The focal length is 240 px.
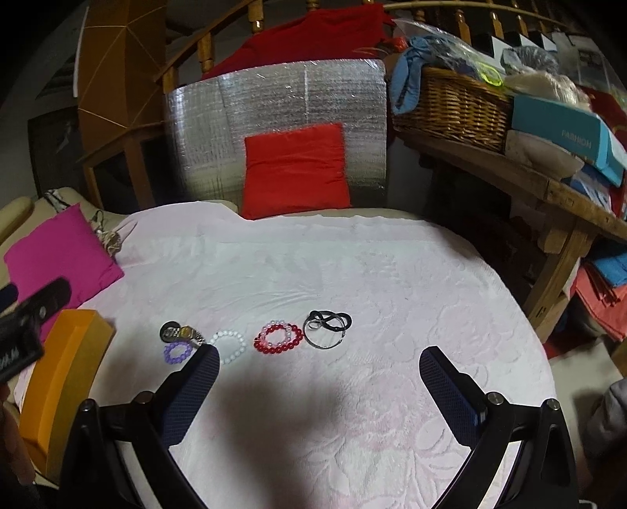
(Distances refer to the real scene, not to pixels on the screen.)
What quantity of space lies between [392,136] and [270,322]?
3.051 ft

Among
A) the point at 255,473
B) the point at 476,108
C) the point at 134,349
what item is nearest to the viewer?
the point at 255,473

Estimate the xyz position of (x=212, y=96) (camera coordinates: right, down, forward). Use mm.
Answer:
(-457, -780, 762)

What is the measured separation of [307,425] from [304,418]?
0.010m

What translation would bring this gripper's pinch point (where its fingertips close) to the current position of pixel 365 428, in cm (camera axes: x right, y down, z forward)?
(5.5, 13.9, 10.4)

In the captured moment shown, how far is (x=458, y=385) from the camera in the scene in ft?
0.237

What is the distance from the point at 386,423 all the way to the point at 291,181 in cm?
81.0

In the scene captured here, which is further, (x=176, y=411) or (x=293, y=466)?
(x=293, y=466)

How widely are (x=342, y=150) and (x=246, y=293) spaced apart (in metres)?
0.728

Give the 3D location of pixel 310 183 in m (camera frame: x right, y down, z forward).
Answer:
(-0.024, -0.336, 0.833)

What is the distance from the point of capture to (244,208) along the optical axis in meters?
0.843

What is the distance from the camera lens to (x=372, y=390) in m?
0.273

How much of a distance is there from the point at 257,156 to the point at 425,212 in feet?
2.750

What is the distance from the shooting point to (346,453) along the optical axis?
0.209m

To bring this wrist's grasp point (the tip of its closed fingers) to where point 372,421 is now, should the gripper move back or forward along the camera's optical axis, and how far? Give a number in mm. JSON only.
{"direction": "forward", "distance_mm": 109}

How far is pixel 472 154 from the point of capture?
1.371 ft

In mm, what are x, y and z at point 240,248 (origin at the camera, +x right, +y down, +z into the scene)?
(-193, -68, 585)

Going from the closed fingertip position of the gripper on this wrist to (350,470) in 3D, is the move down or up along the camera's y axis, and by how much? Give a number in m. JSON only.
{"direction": "down", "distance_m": 0.172}

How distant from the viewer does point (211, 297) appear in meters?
0.436

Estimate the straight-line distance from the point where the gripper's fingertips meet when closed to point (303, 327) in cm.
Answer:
23.6

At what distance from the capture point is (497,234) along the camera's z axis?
67.3 cm

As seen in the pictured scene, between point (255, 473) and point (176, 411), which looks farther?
point (255, 473)

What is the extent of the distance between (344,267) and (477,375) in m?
0.322

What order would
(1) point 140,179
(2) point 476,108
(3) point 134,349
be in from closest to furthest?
(3) point 134,349 → (2) point 476,108 → (1) point 140,179

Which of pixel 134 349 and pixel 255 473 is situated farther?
pixel 134 349

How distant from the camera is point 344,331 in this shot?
349 millimetres

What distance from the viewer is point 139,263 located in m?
0.612
